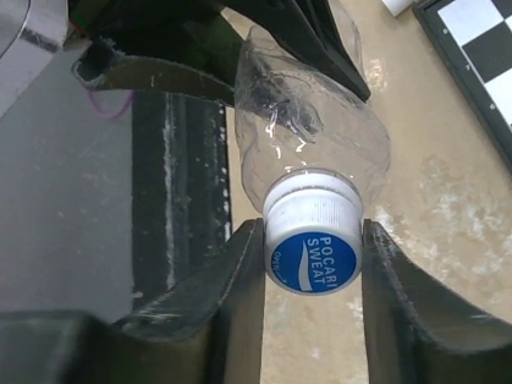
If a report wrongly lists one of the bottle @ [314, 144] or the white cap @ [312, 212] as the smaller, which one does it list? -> the bottle
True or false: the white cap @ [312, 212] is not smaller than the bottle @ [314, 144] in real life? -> false
